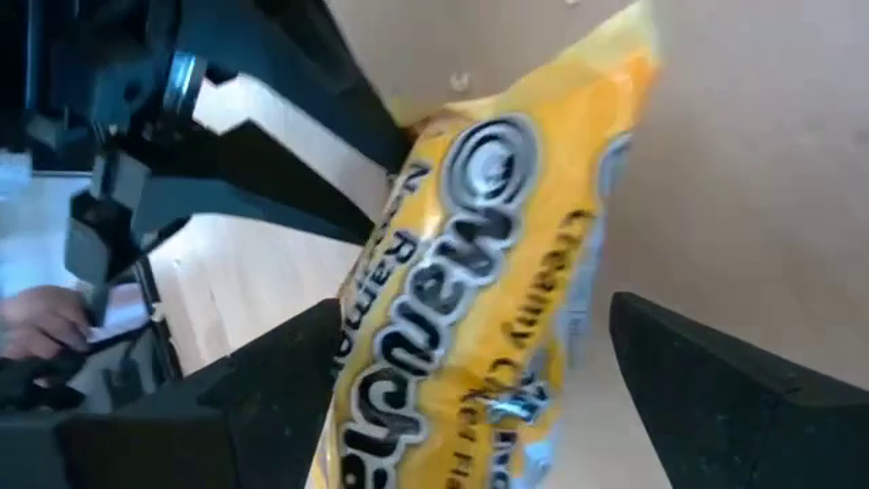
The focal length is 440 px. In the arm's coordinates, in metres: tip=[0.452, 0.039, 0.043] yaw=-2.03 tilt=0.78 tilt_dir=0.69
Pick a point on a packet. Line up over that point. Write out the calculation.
Packet: at (490, 258)
Where the gripper would land: (477, 320)
Error right in the picture ≈ 0.012 m
Error up in the picture ≈ 0.017 m
Picture right, in the arm's axes = (cos(yaw), sin(yaw)) = (cos(-2.03), sin(-2.03)) = (-0.443, -0.896)
Picture up, in the arm's axes = (-sin(yaw), cos(yaw)) = (0.896, -0.443)
Move = error right × picture right + error up × picture up = 0.012 × (-0.443, -0.896) + 0.017 × (0.896, -0.443) = (0.010, -0.018) m
Target = tip + move = (0.452, 0.039) + (0.010, -0.018) = (0.462, 0.021) m
Distance to move = √(0.010² + (-0.018)²) = 0.021 m
Lined up before the move (within 0.02 m)? 0.021 ≥ 0.02, so no
